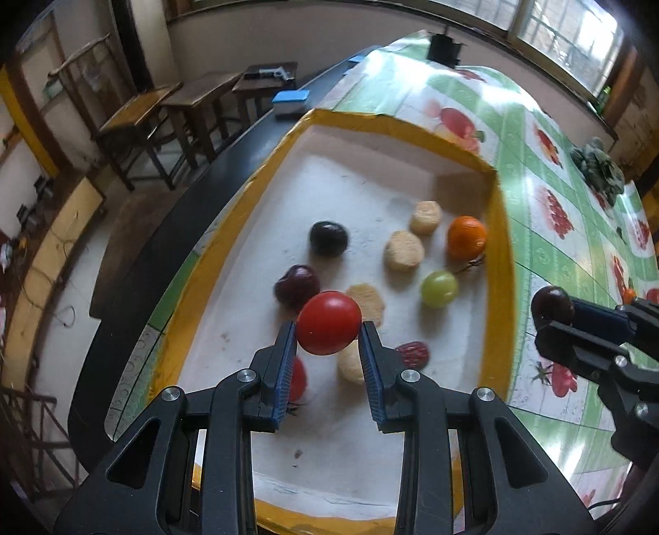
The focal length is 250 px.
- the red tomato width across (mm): 32
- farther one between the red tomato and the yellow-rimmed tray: yellow-rimmed tray
